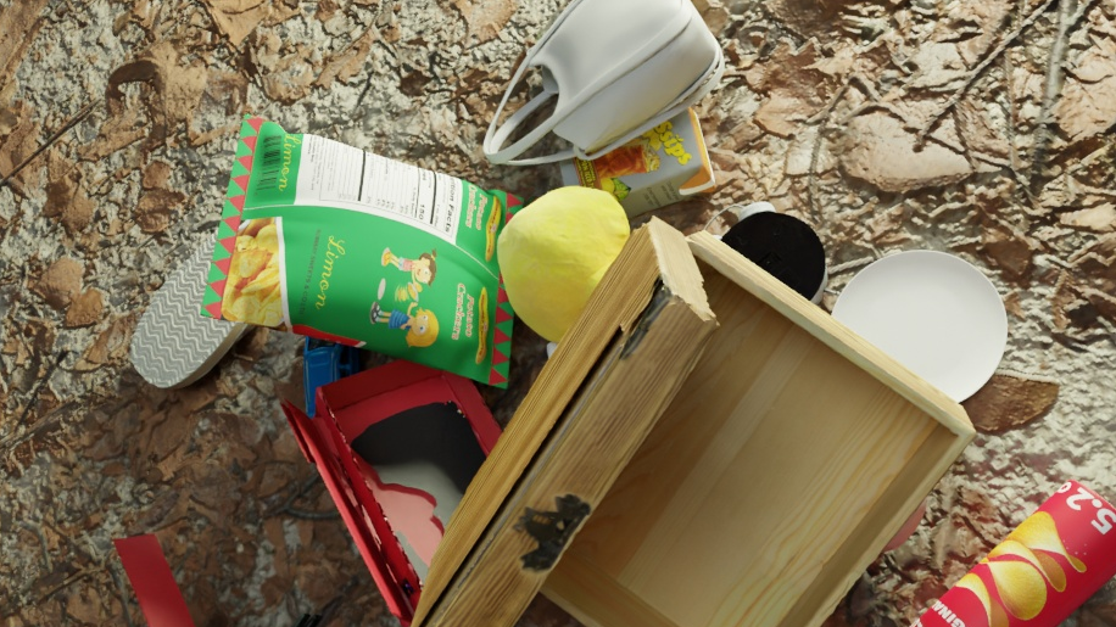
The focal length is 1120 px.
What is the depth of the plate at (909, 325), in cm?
88.9
